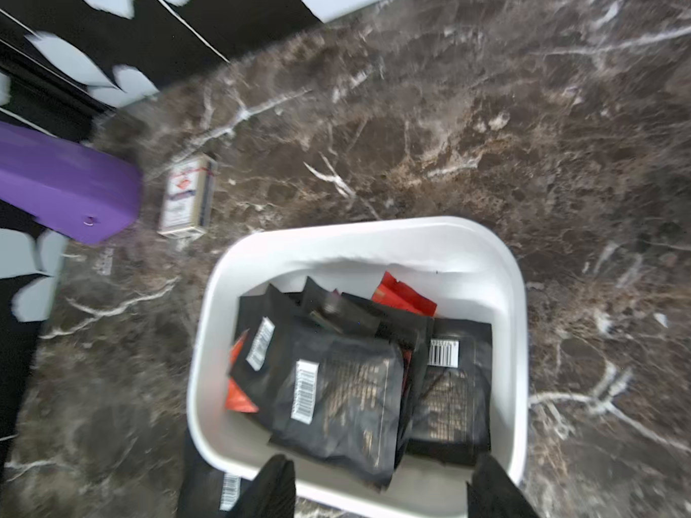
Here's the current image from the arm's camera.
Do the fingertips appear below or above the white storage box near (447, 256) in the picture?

below

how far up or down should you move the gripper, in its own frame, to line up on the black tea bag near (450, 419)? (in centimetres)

down: 9.6

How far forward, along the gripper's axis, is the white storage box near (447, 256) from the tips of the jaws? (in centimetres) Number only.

16.6

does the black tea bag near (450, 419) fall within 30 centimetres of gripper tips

yes

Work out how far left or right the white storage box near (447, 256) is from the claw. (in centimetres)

right: 5.0

